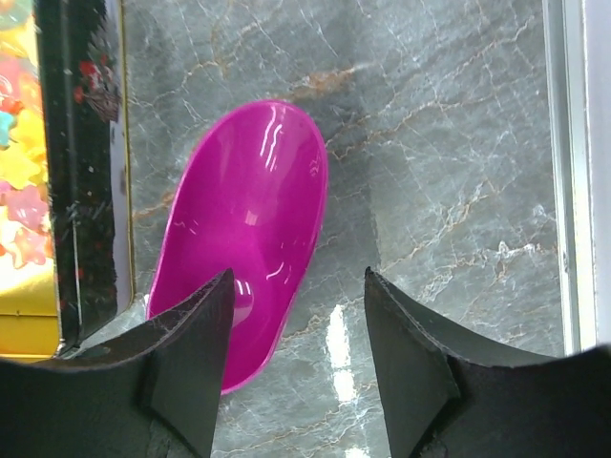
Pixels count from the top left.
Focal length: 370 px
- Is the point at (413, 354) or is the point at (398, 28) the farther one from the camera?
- the point at (398, 28)
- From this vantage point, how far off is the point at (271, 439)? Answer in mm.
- 205 mm
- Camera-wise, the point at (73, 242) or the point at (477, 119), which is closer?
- the point at (73, 242)
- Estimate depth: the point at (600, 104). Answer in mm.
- 173 mm
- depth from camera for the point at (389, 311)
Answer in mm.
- 108 mm
